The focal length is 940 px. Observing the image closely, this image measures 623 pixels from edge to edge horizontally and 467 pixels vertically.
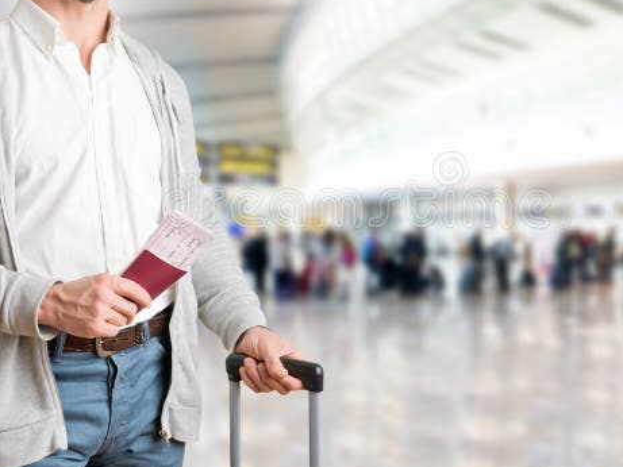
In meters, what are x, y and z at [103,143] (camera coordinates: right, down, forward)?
(-0.47, -0.20, 2.15)

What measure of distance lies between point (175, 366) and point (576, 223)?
36.0 meters

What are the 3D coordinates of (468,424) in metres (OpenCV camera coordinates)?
(1.34, 1.64, 8.10)

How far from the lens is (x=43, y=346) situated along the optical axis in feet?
6.65

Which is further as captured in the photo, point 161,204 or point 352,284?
point 352,284

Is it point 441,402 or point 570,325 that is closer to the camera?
point 441,402

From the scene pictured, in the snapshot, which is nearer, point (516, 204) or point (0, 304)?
point (0, 304)

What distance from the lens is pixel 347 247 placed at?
25.2m

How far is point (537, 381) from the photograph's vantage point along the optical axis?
1031cm

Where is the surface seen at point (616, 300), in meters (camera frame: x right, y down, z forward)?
(7.55, 1.66, 23.05)

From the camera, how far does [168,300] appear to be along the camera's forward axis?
2260 mm

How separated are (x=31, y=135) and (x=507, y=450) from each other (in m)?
5.76

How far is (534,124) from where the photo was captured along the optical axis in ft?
101

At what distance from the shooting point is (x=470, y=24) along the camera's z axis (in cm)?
2231

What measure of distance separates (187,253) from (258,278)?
72.3 ft

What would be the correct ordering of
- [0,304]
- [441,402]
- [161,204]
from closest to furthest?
[0,304]
[161,204]
[441,402]

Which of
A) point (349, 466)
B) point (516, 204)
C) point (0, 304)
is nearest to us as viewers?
point (0, 304)

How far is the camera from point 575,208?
36.9 meters

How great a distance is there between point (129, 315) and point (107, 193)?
1.14 ft

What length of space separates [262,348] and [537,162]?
1167 inches

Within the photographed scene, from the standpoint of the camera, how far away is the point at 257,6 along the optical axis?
68.4ft

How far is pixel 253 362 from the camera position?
2.28m

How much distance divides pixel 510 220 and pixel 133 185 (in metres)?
37.1
